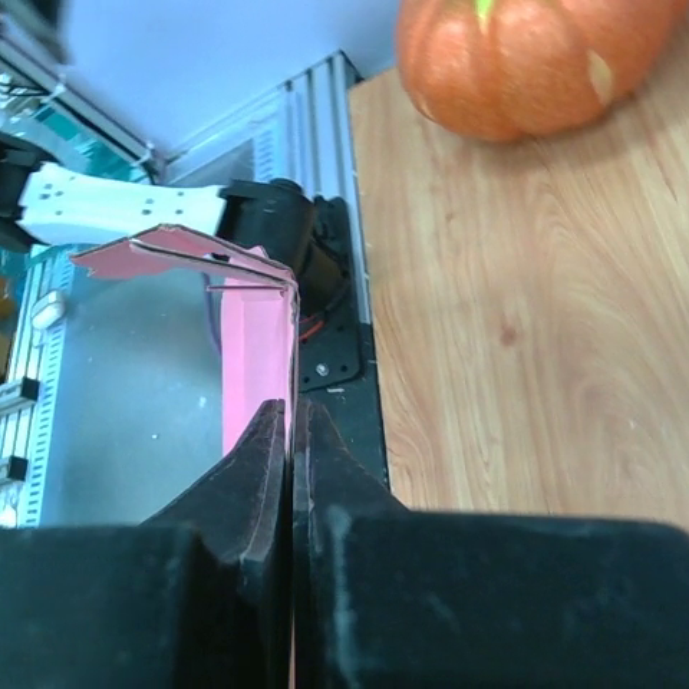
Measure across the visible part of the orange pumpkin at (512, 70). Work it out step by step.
True size ≈ 18.2 cm
Endpoints: (398, 70), (649, 70)
Apparent size = 649 - 398 = 251 px
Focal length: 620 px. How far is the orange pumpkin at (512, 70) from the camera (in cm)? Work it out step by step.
Depth = focal length · true size / apparent size = 620 · 18.2 / 251 = 45.0 cm
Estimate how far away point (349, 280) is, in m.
0.583
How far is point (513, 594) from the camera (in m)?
0.031
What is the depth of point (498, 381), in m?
0.473
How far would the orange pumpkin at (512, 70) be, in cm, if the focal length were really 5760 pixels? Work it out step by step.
Depth = focal length · true size / apparent size = 5760 · 18.2 / 251 = 417.7 cm
